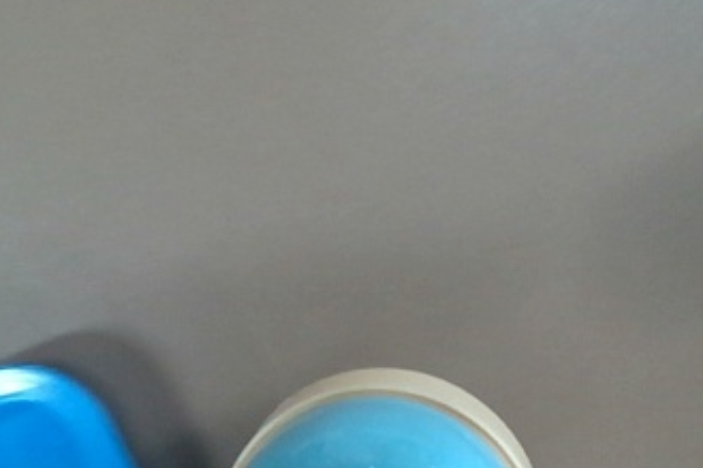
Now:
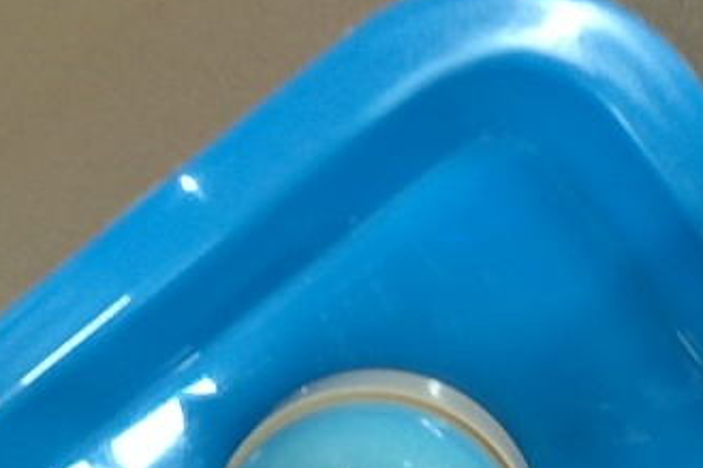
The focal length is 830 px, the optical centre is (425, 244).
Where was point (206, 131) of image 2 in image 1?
out of view
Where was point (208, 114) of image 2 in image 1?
out of view
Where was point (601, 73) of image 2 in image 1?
[68, 420]
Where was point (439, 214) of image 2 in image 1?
[21, 432]
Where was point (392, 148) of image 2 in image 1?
out of view
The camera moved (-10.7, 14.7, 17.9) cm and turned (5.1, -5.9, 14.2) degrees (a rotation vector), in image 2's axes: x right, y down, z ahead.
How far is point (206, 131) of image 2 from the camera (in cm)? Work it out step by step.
Match in image 1: out of view, so can't triangulate
Depth by eye ≈ 16.8 cm
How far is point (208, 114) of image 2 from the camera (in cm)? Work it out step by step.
Match in image 1: out of view, so can't triangulate
Depth by eye ≈ 16.8 cm
